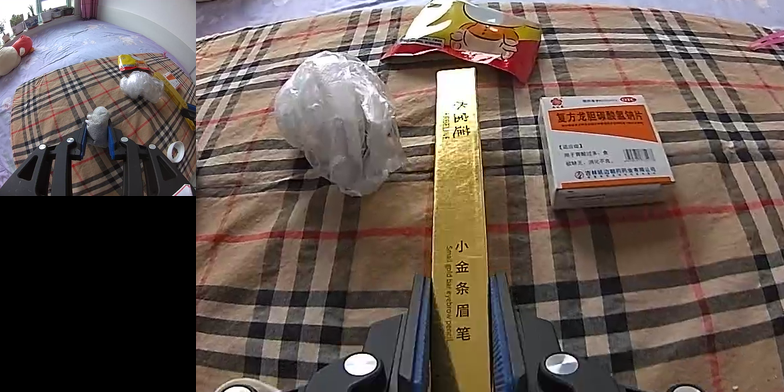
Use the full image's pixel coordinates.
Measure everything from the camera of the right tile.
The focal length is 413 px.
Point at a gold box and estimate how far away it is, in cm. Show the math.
Pixel: (460, 210)
Edge pixels: (431, 270), (488, 270)
Size in pixels = 488 - 431 = 57 px
True size: about 1.7 cm
Distance from the camera = focal length * true size / size in pixels = 413 * 1.7 / 57 = 12.3 cm
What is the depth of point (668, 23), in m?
0.249
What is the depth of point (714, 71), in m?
0.213
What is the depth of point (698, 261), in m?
0.141
